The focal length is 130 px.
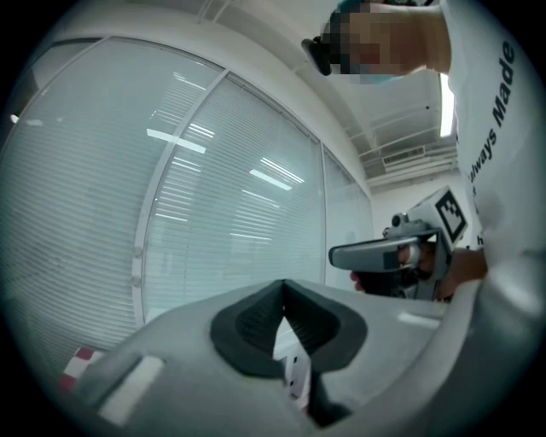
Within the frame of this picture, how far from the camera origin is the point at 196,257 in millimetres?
518

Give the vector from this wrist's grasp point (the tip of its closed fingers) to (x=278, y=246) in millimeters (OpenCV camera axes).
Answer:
(22, 131, 703)

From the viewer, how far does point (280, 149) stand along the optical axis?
949 millimetres

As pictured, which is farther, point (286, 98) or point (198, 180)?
point (286, 98)

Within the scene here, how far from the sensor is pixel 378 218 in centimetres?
274.9

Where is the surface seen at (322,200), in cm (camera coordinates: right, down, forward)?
(49.0, -17.5, 123.4)

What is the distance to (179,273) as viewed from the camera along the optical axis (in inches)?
18.16

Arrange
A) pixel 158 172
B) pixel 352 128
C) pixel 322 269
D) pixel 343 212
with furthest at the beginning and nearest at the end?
1. pixel 352 128
2. pixel 343 212
3. pixel 322 269
4. pixel 158 172

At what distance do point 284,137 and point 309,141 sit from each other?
42.2 centimetres

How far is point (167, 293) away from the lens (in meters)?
0.412

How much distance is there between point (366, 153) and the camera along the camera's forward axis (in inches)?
98.07

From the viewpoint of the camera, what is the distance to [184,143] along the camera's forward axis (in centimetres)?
52.0

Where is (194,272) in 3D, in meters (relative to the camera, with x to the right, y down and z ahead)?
(-0.359, 0.249, 0.501)

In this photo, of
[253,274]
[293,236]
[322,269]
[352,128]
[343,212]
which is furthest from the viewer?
[352,128]

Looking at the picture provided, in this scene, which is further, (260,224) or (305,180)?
(305,180)

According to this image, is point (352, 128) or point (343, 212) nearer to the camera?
point (343, 212)

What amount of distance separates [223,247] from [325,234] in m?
0.942

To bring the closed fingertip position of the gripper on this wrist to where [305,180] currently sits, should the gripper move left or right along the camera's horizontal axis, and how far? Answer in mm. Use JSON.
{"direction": "right", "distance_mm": 275}

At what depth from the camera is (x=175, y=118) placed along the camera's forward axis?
475mm

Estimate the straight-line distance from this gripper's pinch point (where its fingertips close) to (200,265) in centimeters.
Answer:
56.2

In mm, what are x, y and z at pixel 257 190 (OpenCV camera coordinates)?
(-101, -164, 770)

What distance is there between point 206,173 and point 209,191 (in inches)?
3.78

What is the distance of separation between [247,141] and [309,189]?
645 mm

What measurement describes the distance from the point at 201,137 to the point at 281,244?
78.9 centimetres

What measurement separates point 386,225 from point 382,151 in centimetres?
184.6

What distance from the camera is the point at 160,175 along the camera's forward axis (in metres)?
0.448

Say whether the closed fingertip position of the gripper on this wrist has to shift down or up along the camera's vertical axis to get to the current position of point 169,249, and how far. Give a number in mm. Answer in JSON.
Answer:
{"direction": "down", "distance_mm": 83}
